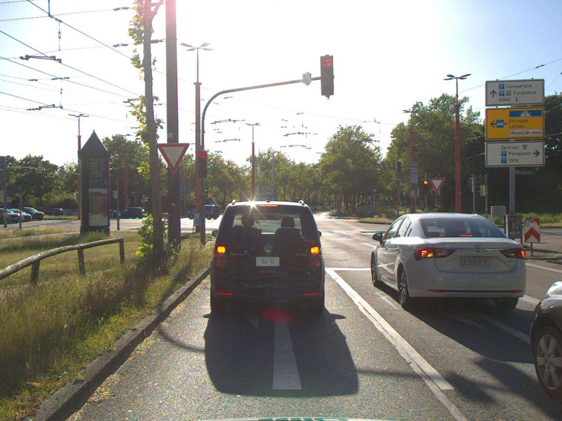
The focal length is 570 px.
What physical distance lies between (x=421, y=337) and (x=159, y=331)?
3209 millimetres

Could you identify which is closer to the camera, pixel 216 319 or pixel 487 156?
pixel 216 319

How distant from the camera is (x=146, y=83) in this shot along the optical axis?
12154 mm

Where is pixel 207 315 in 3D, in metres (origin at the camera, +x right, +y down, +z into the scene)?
(-1.06, 1.46, 8.24)

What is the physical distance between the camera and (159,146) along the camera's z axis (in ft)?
45.5

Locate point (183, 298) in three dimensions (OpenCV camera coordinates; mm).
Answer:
(-1601, 1379, 9338)

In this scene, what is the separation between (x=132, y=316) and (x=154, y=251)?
5452 millimetres

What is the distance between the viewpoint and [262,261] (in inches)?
317

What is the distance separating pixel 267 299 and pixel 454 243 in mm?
2798

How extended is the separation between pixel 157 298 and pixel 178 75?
750 centimetres

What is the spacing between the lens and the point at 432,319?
26.6ft

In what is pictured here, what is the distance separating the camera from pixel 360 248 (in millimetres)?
23196

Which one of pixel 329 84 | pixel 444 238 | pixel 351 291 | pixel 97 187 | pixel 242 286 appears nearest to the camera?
pixel 242 286

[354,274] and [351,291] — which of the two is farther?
[354,274]

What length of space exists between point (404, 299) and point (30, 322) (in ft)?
18.8

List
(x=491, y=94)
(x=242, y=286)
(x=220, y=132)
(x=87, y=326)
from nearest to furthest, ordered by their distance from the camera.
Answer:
(x=87, y=326), (x=242, y=286), (x=491, y=94), (x=220, y=132)

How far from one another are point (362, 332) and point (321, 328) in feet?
1.82

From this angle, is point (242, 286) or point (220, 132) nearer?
point (242, 286)

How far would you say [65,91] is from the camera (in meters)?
24.0

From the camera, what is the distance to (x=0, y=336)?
508cm

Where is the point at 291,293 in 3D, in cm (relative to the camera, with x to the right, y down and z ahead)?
(14, 110, 796)

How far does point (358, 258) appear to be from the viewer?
59.0 feet

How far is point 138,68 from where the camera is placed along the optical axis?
12.3 metres
